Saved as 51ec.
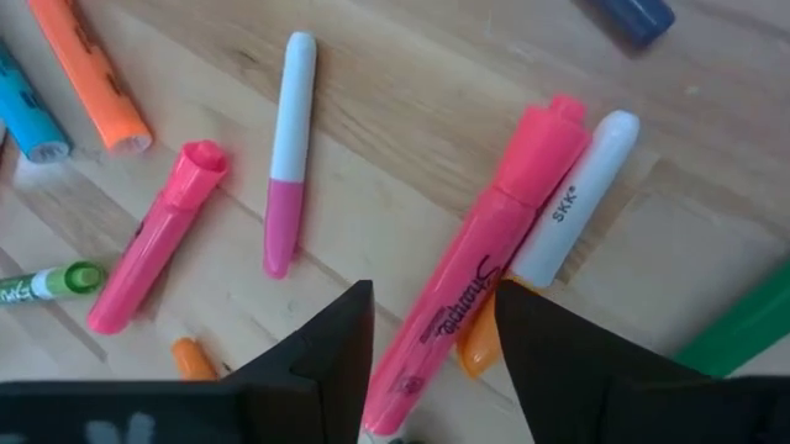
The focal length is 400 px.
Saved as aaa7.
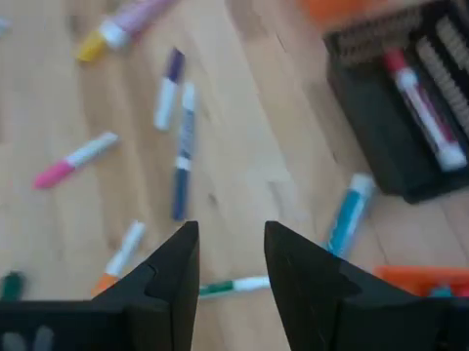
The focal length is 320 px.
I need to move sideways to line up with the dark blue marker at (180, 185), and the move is 3.0 centimetres left.
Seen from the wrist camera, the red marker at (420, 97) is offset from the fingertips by 18.2 centimetres right.
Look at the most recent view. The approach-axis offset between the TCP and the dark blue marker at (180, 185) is 17.0 centimetres.
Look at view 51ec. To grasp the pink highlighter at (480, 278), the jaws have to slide right.
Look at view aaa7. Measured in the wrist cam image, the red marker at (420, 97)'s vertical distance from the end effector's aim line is 2.4 centimetres up.
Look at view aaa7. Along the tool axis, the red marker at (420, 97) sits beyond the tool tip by 18.9 centimetres.
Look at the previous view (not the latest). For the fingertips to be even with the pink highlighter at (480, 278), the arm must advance 0.8 centimetres.
